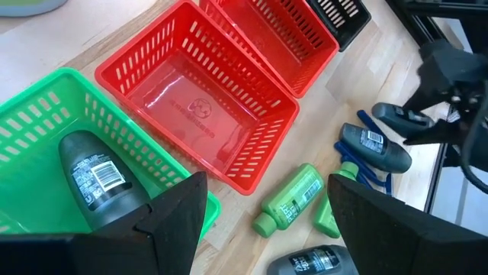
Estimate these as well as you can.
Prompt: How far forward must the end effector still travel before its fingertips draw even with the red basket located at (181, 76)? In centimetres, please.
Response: 17.2

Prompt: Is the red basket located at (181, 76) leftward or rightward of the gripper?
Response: left

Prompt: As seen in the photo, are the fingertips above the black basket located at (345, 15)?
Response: no

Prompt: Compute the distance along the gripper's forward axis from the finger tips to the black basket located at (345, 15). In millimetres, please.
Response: 323

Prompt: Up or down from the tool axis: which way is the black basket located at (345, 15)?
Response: up

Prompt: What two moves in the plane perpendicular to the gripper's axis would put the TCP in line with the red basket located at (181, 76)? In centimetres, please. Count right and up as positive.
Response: [-7.9, 2.9]

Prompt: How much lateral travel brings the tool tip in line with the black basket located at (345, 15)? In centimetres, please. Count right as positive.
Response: 14.1

